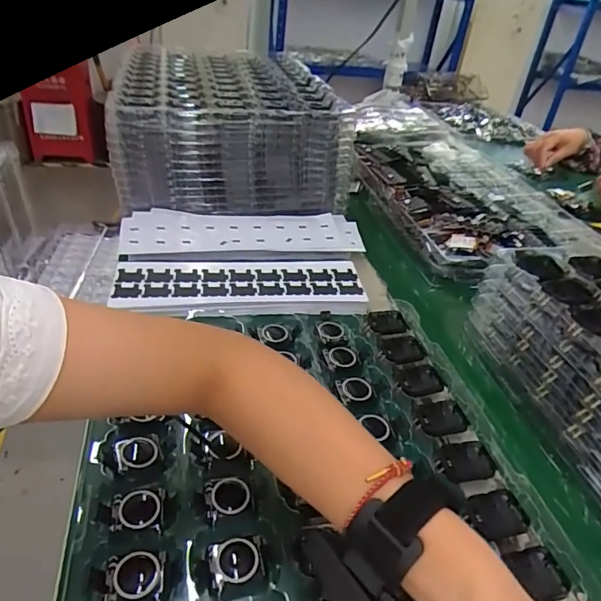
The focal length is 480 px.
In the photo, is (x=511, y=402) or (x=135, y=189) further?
(x=135, y=189)

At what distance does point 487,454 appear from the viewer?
1.329ft

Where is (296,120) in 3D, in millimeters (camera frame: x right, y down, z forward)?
(-5, -254, 676)

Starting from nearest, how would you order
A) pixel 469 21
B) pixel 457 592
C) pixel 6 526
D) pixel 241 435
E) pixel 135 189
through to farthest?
pixel 457 592 → pixel 241 435 → pixel 135 189 → pixel 6 526 → pixel 469 21

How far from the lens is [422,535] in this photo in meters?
0.237

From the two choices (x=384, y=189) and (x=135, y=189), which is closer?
(x=135, y=189)

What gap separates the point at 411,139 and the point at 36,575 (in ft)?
4.446

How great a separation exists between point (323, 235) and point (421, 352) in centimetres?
25.1

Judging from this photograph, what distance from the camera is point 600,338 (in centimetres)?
40.3

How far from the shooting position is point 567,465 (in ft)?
1.371

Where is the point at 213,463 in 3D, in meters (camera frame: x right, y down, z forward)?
(-0.068, 0.128, 0.379)

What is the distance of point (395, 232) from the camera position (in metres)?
0.837

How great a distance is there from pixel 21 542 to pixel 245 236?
3.255ft

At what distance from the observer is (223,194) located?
27.26 inches

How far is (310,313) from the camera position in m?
0.560

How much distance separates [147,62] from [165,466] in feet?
2.702

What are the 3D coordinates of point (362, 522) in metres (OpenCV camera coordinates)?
(0.033, 0.117, 0.253)

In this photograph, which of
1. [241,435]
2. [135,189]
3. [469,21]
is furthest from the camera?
[469,21]

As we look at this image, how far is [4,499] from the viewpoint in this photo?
45.23 inches

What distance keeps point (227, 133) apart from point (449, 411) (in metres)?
0.450

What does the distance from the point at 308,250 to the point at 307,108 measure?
0.214m

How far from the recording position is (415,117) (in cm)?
127.2
